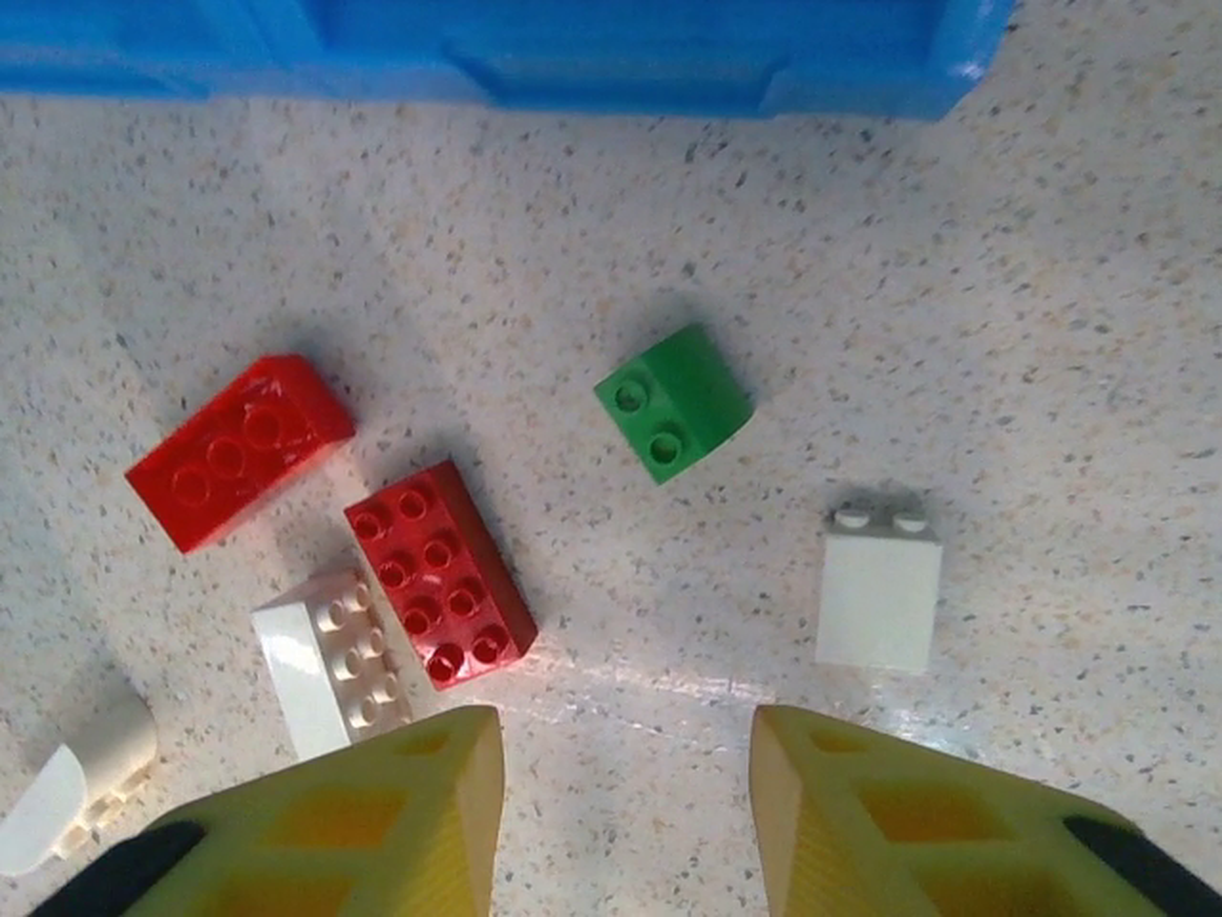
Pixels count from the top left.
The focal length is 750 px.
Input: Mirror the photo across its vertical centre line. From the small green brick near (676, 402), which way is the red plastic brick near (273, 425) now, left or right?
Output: right
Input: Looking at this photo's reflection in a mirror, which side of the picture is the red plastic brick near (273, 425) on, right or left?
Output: right
